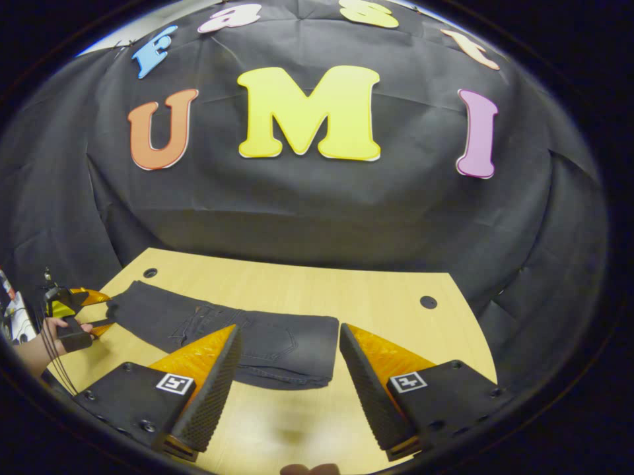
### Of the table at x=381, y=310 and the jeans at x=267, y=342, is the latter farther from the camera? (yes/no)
no

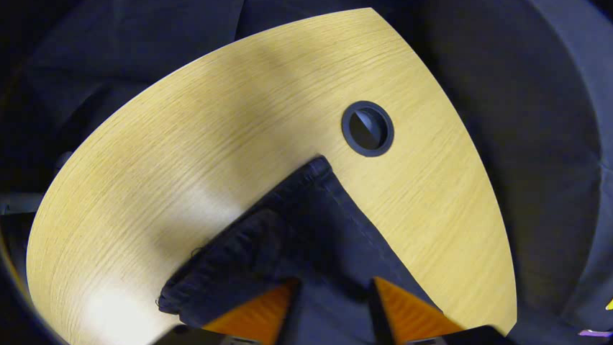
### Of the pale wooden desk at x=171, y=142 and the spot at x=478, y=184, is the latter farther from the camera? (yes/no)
yes

